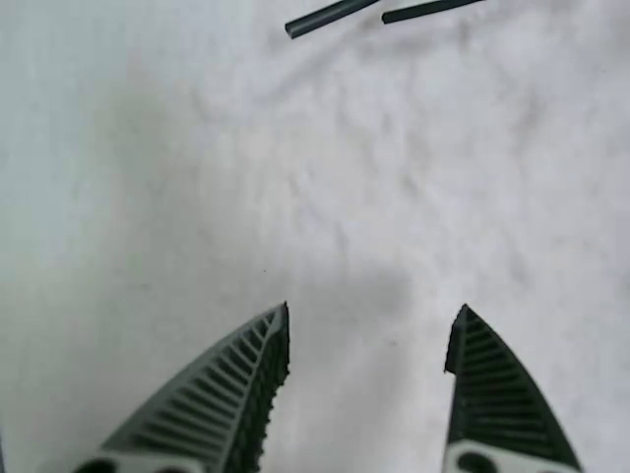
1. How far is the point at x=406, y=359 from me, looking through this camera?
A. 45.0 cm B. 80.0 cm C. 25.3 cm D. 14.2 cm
D
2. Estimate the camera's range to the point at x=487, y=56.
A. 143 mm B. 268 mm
A
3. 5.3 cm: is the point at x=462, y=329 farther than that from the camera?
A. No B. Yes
B
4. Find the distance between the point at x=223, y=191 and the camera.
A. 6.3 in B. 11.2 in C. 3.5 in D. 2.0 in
A
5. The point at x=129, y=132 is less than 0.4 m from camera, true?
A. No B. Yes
B
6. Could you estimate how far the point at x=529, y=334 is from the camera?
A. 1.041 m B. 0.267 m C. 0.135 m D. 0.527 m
C
